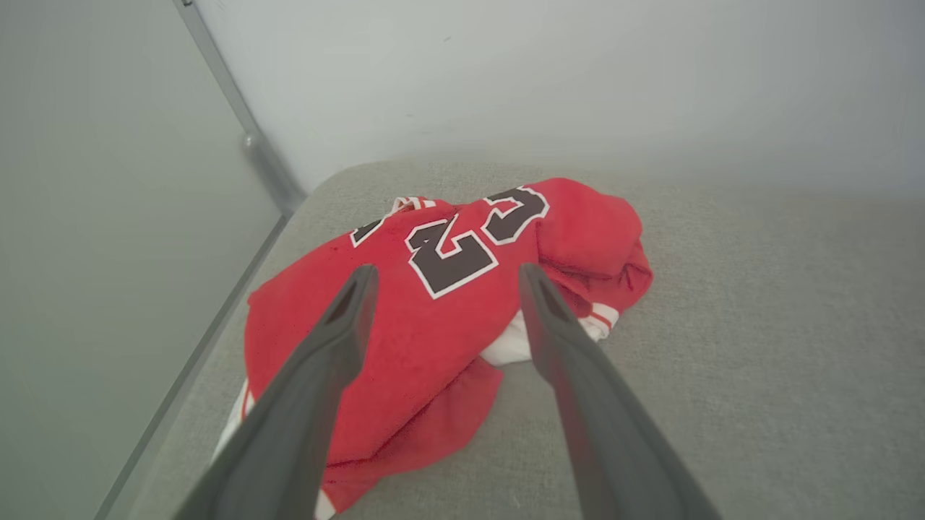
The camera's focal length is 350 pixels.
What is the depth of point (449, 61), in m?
0.449
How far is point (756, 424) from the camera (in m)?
0.190
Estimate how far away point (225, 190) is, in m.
0.541
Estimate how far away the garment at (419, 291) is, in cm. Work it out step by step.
True span ≈ 14.4 cm
Endpoints: (373, 221), (492, 400)
Apparent span = √((492 - 373)² + (400 - 221)²) = 215 px
Distance from the camera = focal length · true span / apparent span = 350 · 14.4 / 215 = 23.4 cm
